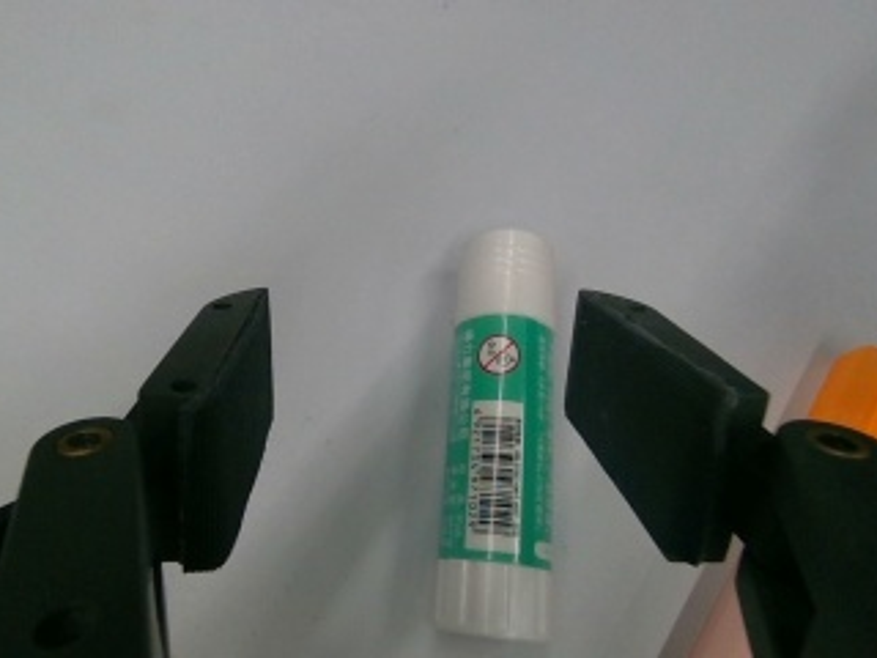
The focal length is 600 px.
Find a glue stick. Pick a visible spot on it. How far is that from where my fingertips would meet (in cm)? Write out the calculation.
Where the fingertips would meet: pixel (432, 369), depth ≈ 11.4 cm
Glue stick: pixel (494, 500), depth ≈ 12.6 cm
Ahead = object depth - fingertip depth = 12.6 - 11.4 = 1.2 cm
Right of the fingertips ≈ 1.4 cm
Down from the fingertips ≈ 2.9 cm
Total distance = √(ahead² + right² + down²) = √(1.2² + 1.4² + 2.9²) = 3.4 cm
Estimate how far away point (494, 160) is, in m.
0.193
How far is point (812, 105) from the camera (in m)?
0.217
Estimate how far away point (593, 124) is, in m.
0.203
